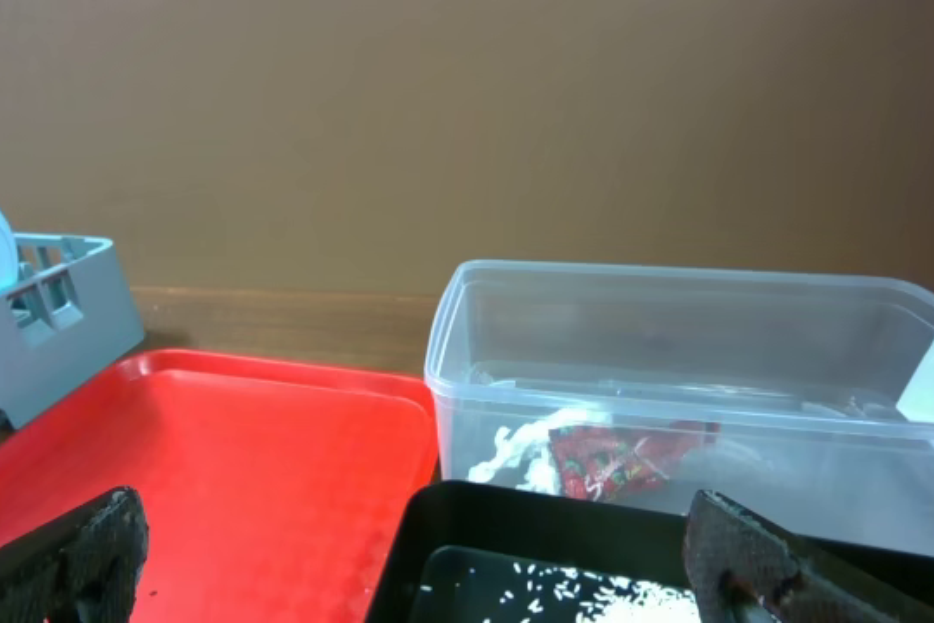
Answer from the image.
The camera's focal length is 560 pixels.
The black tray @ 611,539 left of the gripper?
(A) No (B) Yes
A
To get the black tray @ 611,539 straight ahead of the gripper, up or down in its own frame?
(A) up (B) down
B
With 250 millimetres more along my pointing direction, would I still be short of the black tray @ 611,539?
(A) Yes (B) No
B
